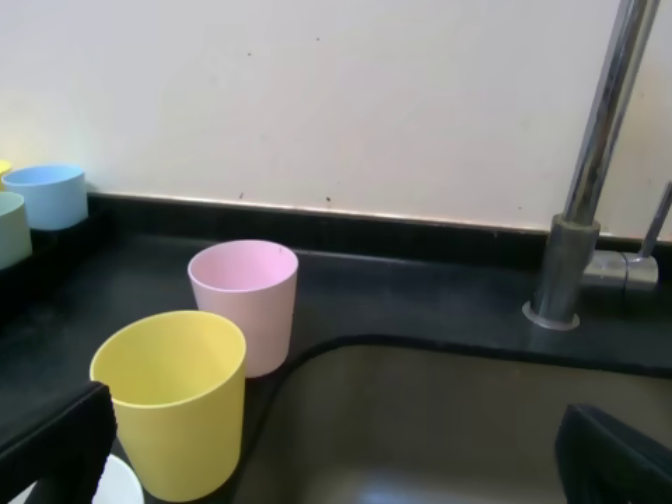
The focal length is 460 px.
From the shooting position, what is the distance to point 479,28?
41.0 cm

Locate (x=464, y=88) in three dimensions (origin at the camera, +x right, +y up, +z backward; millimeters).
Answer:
(121, 154, -433)

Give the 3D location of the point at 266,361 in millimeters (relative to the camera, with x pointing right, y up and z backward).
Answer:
(-50, -80, -332)

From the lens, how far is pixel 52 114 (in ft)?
1.68

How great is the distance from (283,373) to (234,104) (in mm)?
284

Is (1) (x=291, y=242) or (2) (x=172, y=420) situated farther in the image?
(1) (x=291, y=242)

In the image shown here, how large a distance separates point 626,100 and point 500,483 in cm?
27.2

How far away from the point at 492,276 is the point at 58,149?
0.51 m

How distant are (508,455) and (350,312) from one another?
16.9 cm

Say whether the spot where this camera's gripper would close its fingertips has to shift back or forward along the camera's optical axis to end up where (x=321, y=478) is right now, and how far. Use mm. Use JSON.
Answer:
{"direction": "forward", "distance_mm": 187}

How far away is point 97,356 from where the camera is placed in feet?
0.76

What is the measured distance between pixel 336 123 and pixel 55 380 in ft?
1.09

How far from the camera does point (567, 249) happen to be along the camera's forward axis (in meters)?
0.37

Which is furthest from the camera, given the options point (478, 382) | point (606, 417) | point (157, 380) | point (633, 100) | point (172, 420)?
point (633, 100)

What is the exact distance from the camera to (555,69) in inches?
16.31

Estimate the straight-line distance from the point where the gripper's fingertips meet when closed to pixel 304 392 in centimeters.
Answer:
26.0

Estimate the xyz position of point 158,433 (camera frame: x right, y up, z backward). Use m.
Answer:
(-0.083, -0.085, -0.214)

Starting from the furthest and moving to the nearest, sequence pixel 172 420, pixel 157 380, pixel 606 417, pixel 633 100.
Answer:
pixel 633 100 → pixel 157 380 → pixel 172 420 → pixel 606 417

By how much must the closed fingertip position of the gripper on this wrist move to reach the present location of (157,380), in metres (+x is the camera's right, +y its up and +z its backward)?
(-0.104, -0.039, -0.168)

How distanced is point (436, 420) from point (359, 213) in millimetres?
238

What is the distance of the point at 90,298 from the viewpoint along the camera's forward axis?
0.42 m

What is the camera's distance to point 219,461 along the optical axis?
241mm

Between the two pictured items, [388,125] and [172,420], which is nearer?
[172,420]

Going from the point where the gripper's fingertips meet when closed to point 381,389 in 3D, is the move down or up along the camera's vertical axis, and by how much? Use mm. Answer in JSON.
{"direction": "down", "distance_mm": 72}

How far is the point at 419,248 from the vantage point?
49.1 centimetres

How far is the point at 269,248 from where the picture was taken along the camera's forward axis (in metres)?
0.34

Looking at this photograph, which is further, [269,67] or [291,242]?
[291,242]
